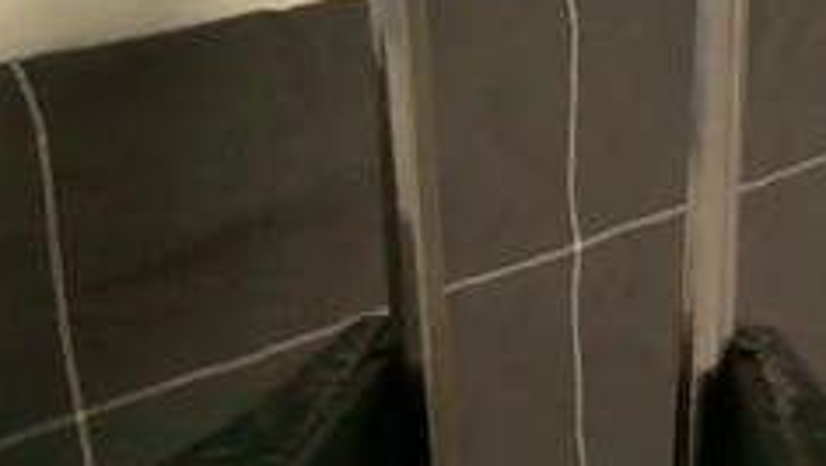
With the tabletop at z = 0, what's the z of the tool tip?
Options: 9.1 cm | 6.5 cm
9.1 cm
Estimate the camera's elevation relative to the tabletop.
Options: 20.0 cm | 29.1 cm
20.0 cm
